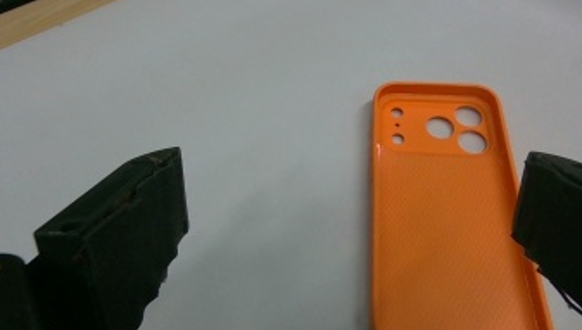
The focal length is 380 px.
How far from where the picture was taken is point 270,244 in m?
0.193

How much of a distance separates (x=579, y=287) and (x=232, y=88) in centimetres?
22.5

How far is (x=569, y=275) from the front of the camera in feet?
0.241

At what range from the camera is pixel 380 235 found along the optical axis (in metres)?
0.186

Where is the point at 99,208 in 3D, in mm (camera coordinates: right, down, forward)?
(-33, 8, 68)

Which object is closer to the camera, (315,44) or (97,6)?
(315,44)

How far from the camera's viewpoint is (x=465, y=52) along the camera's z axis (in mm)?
258

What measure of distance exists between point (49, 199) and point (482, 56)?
29.1 centimetres

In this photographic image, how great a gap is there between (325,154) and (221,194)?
6.3 centimetres

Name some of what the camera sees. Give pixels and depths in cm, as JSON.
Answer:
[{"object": "case", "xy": [455, 225], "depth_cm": 18.6}]

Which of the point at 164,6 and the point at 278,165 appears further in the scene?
the point at 164,6

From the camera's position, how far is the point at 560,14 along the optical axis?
0.894 feet

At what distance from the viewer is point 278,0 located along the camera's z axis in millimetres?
314

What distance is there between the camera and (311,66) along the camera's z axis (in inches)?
10.40

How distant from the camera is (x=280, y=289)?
18.0 centimetres

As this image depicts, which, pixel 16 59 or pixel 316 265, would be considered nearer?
pixel 316 265

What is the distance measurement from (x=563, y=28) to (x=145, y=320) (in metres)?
0.333

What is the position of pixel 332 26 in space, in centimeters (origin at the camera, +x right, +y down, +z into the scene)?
(3.3, -10.8, 28.8)
